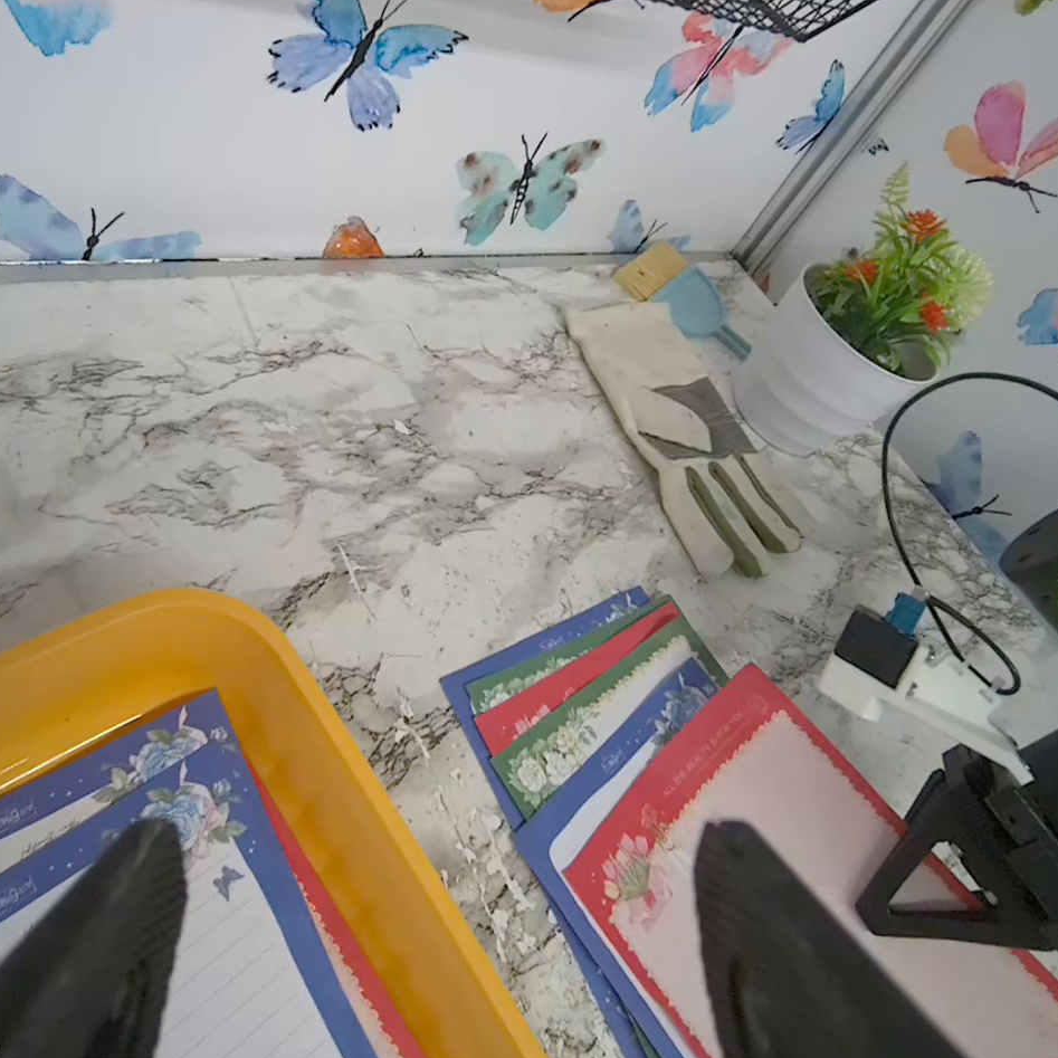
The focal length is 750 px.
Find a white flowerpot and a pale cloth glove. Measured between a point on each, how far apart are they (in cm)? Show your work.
White flowerpot: pixel (813, 393), depth ≈ 60.7 cm
Pale cloth glove: pixel (739, 518), depth ≈ 57.3 cm
Difference in the image plane ≈ 11.7 cm
Depth difference = 60.7 − 57.3 = 3.4 cm
Distance = √(difference in the image plane² + depth difference²) = √(11.7² + 3.4²) = 12.2 cm
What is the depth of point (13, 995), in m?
0.065
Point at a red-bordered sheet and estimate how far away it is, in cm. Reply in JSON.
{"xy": [537, 701], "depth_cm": 42.5}
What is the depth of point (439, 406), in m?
0.540
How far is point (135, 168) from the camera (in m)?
0.476
